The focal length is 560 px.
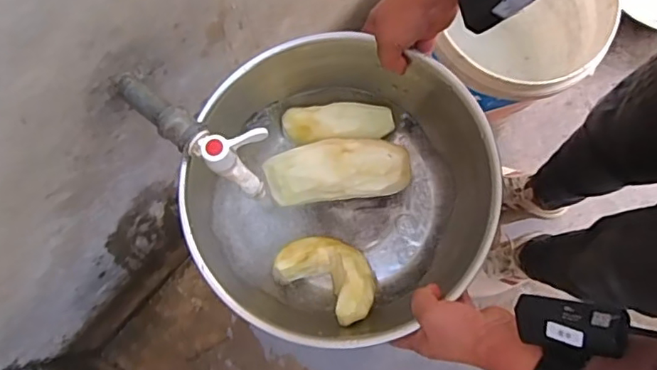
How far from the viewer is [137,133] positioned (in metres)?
0.630

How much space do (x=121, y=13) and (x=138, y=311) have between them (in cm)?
77.0

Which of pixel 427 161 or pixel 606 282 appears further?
pixel 606 282

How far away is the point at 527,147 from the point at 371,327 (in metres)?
0.775

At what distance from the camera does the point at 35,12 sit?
15.85 inches

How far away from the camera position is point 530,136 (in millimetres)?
1177

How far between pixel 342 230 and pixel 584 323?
0.286 metres

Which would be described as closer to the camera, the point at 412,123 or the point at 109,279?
the point at 412,123

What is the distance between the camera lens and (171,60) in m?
0.595

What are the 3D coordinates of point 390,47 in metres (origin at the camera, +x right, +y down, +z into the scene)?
(0.058, -0.130, 0.534)

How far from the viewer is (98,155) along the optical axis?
60.1cm

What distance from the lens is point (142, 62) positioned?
1.818ft

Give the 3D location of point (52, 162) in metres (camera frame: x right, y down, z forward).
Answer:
(-0.265, -0.022, 0.542)

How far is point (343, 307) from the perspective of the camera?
54.1 cm

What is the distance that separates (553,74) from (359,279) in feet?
2.164

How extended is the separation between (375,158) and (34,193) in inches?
13.33

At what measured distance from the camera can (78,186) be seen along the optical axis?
0.608 metres

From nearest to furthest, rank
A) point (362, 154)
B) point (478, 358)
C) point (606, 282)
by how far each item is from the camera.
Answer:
point (478, 358)
point (362, 154)
point (606, 282)

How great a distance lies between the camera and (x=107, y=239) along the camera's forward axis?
2.518 ft

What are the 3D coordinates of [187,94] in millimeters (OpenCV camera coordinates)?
(-172, -110, 686)

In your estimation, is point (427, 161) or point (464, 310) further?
point (427, 161)

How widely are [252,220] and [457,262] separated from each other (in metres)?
0.222

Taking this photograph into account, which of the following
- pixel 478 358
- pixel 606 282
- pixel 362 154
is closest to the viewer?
pixel 478 358
